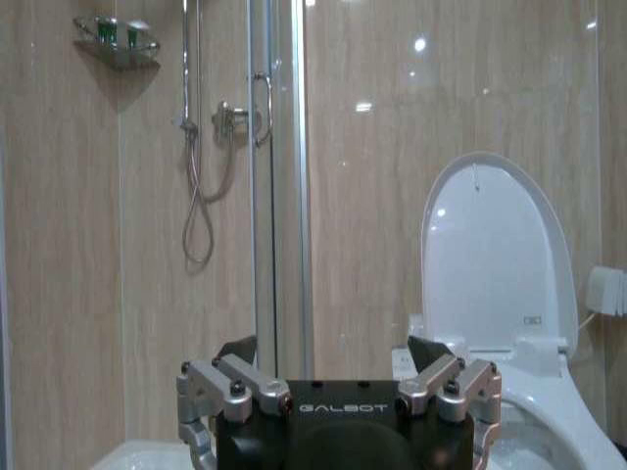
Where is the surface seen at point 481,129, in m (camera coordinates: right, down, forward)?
(0.627, -0.312, 1.217)

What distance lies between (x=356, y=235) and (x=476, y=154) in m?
0.483

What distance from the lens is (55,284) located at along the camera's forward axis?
1.125 meters

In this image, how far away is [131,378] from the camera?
4.603 ft

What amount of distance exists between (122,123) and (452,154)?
1405mm

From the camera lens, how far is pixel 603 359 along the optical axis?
113.3 cm

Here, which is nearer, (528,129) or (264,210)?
(264,210)

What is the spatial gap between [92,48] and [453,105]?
142.9cm

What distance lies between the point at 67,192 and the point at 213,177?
1.719ft

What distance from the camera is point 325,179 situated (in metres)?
1.303

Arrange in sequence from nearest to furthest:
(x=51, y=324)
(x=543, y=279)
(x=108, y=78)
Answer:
(x=543, y=279) < (x=51, y=324) < (x=108, y=78)

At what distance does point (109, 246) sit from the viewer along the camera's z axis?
4.454ft

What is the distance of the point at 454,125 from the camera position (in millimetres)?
1232

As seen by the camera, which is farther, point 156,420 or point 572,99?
point 156,420

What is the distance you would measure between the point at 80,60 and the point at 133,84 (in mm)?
201

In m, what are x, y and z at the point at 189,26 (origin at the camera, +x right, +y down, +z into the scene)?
(-0.554, -0.689, 1.380)

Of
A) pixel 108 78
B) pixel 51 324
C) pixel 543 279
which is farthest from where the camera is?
pixel 108 78

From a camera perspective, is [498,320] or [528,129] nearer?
[498,320]

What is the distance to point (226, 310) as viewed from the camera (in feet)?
4.428

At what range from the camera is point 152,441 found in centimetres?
138.7

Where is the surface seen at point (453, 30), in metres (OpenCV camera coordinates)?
(0.526, -0.604, 1.234)

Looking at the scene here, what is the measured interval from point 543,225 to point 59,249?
5.275 ft

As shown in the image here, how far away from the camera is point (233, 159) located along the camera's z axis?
135.7 centimetres
